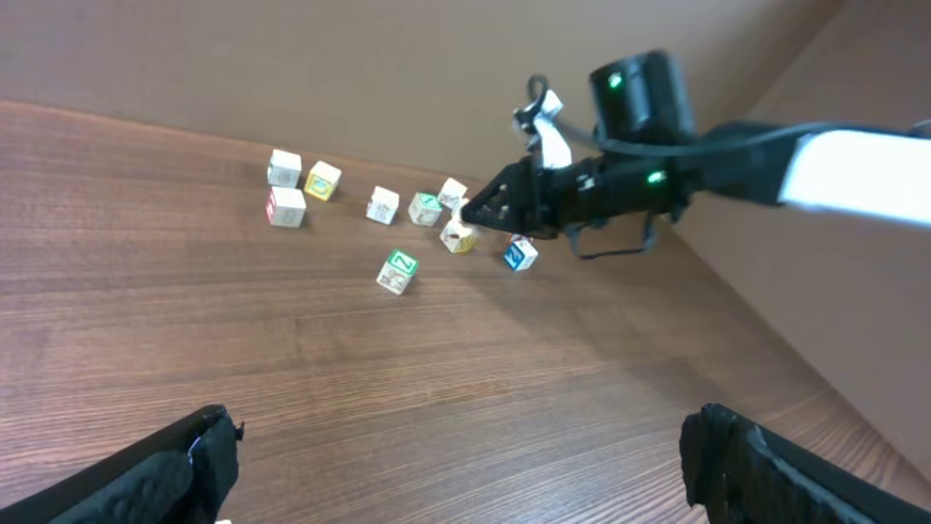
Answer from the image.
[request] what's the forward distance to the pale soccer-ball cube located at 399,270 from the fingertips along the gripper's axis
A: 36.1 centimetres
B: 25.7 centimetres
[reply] A: 36.1 centimetres
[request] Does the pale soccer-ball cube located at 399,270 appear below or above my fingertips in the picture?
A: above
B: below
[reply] A: above
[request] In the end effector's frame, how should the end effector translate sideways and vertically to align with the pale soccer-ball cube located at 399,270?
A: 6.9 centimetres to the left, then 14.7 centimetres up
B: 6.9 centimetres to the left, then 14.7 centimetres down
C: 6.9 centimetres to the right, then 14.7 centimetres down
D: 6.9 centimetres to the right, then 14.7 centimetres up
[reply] B: 6.9 centimetres to the left, then 14.7 centimetres down
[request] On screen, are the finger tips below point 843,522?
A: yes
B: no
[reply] B: no
